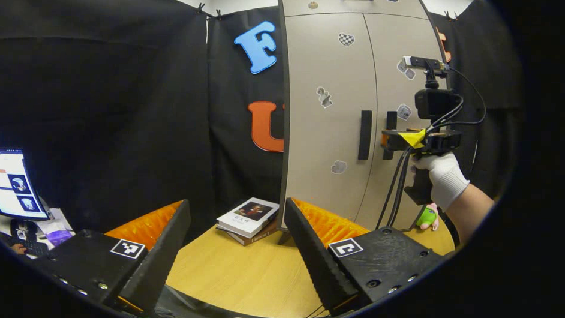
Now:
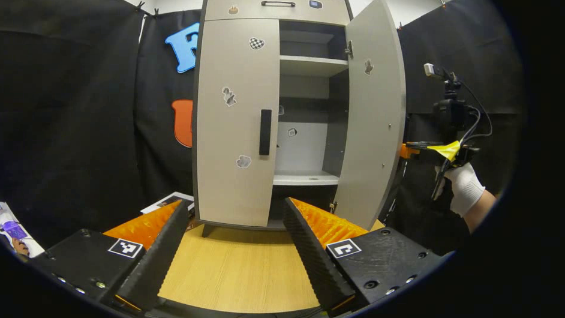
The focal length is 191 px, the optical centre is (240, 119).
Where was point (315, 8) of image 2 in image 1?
[392, 1]
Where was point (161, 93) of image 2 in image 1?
[236, 96]
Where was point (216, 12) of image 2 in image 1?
[295, 8]
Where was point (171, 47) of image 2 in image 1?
[242, 48]
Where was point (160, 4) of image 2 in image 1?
[219, 5]
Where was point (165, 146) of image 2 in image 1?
[242, 150]
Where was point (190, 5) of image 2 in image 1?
[252, 4]
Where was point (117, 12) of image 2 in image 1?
[178, 15]
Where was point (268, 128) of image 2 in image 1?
[368, 130]
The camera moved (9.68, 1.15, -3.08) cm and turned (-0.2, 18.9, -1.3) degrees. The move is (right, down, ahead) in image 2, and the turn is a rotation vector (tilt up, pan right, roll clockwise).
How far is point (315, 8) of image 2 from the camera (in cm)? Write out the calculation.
In image 1: (392, 1)
Lens distortion: too large to triangulate
Depth by eye ≈ 51.4 cm
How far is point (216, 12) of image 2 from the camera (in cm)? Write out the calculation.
In image 1: (295, 8)
Lens distortion: too large to triangulate
Depth by eye ≈ 55.4 cm
